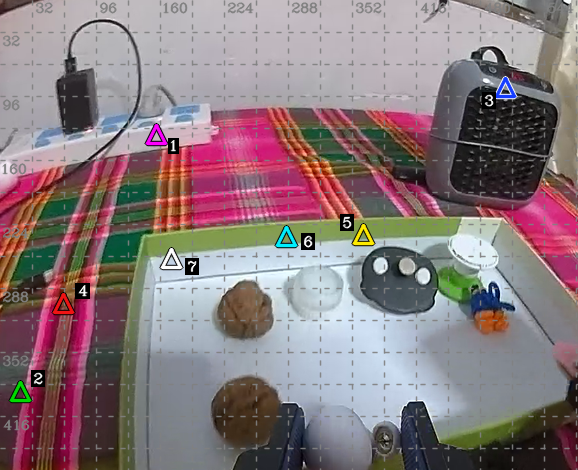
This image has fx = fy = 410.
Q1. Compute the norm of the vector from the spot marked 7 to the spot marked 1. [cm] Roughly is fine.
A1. The direct distance between the spot marked 7 and the spot marked 1 works out to 22 cm.

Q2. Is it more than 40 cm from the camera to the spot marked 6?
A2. Nope.

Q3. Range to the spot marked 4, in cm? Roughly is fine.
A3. The estimated depth of the spot marked 4 from the camera is 22 cm.

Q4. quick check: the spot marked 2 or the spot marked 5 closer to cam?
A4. Between the spot marked 2 and the spot marked 5, the one that comes first in depth is the spot marked 2.

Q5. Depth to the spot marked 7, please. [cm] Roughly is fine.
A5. The spot marked 7 has a depth from the camera of 23 cm.

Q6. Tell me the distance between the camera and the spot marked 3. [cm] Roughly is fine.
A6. Seen from the camera, the spot marked 3 lies at a depth of 28 cm.

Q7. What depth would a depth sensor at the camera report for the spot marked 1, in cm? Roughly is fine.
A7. The distance between the camera and the spot marked 1 comes out to 41 cm.

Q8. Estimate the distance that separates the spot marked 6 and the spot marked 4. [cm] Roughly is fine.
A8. The vector from the spot marked 6 to the spot marked 4 has a length of 15 cm.

